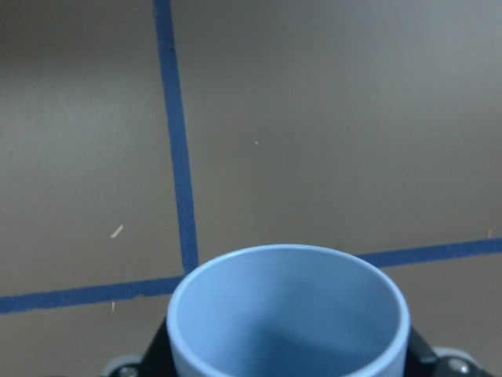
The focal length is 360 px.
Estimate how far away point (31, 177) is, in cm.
21.3
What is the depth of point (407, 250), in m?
0.233
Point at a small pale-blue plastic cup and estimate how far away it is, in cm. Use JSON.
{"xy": [271, 310], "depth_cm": 14.4}
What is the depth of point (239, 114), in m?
0.222
